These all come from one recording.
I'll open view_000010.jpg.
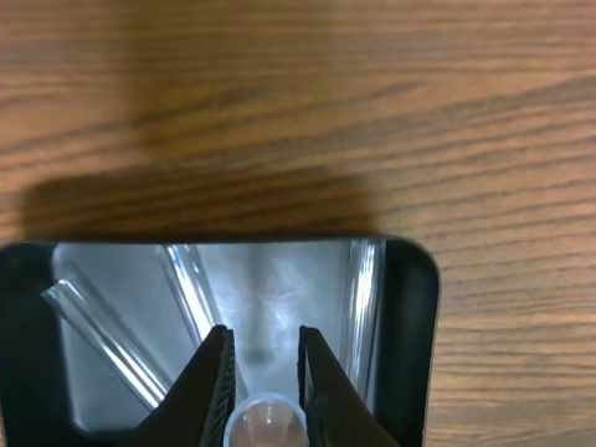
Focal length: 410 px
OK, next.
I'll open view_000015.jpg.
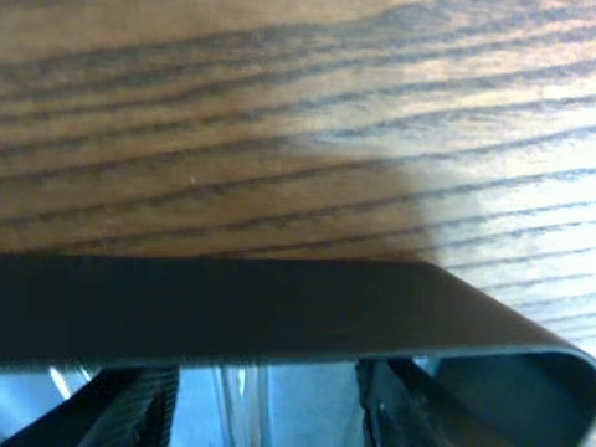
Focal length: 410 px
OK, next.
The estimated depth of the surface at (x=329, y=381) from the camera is 4.9 inches.
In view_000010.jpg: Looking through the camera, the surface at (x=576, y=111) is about 8.1 inches away.
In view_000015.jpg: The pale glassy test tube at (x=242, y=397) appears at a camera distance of 4.8 inches.
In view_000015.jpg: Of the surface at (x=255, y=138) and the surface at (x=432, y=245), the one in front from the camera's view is the surface at (x=255, y=138).
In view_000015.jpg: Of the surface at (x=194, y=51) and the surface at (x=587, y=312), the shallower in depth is the surface at (x=194, y=51).
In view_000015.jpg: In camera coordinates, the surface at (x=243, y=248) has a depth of 4.0 inches.
